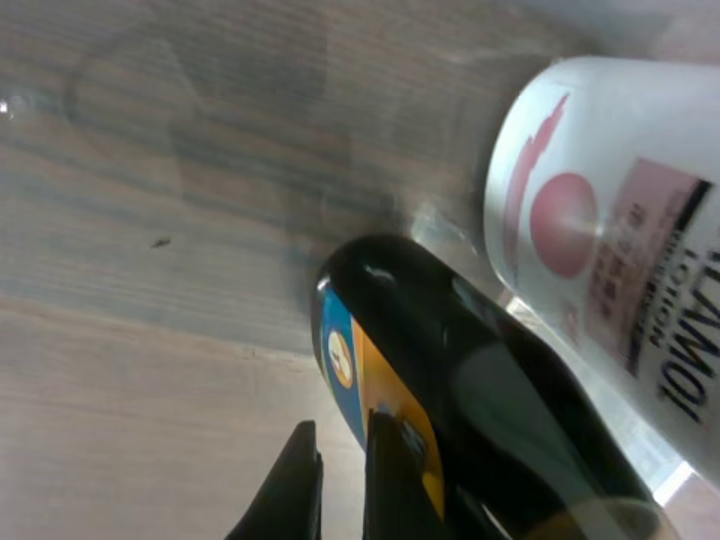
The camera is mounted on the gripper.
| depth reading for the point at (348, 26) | 117mm |
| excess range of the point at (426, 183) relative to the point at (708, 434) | 65mm |
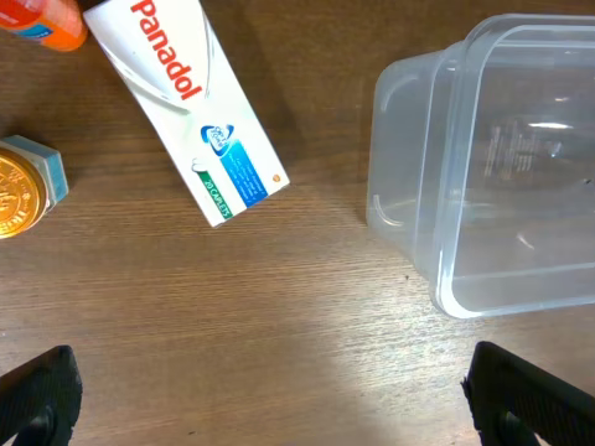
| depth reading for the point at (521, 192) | 306mm |
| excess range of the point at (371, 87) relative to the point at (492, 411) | 163mm |
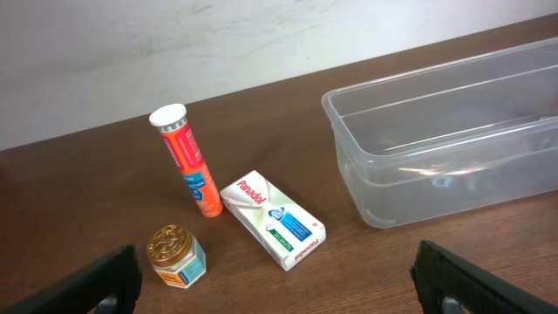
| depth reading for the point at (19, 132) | 605mm |
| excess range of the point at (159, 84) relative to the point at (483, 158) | 365mm |
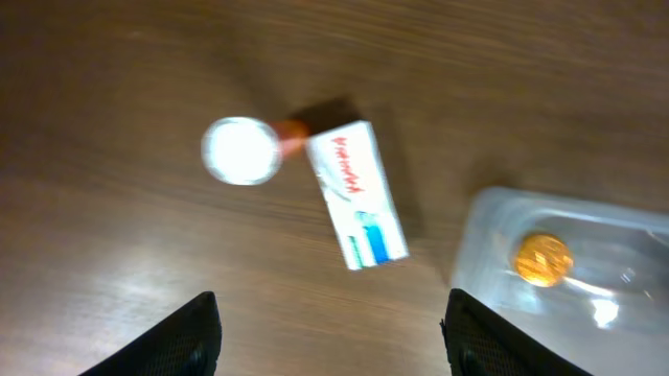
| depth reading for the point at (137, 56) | 298mm |
